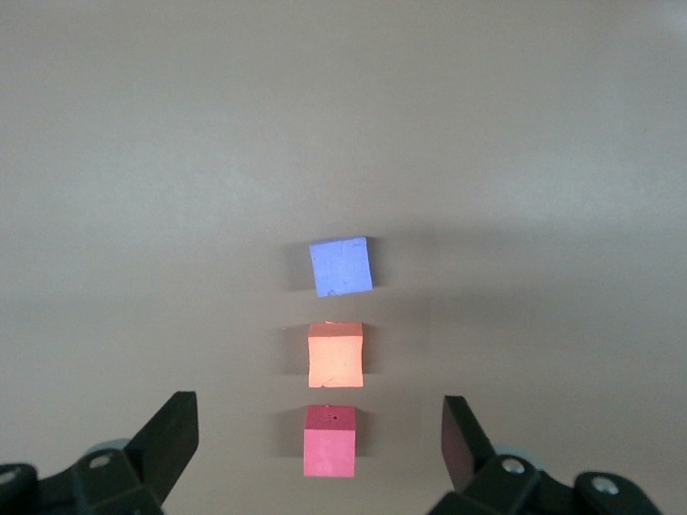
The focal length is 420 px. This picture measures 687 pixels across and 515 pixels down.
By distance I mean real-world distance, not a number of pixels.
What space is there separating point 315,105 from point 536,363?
424mm

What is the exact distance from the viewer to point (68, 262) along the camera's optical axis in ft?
1.663

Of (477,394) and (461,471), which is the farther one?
(477,394)

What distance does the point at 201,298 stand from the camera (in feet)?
1.692

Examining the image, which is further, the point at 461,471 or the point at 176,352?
the point at 176,352

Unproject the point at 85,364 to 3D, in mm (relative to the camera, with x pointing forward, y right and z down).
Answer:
(522, -331, 129)

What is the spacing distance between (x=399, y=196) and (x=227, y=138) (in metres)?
0.218

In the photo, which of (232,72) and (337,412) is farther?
(337,412)

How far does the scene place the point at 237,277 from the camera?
51.3 cm

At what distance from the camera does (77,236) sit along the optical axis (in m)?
0.503

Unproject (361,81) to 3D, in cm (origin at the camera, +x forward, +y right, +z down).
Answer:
(48.8, 1.7, -21.3)

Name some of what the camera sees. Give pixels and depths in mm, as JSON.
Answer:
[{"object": "purple-blue cube", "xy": [341, 266], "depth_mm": 456}, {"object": "orange block", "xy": [337, 356], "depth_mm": 465}, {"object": "pinkish-red cube", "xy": [331, 441], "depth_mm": 480}]

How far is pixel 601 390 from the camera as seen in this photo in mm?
538

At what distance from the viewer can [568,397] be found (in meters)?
0.538

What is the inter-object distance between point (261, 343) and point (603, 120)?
0.501 metres

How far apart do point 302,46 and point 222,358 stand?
15.39 inches

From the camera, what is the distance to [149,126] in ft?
1.607

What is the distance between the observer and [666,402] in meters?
0.541
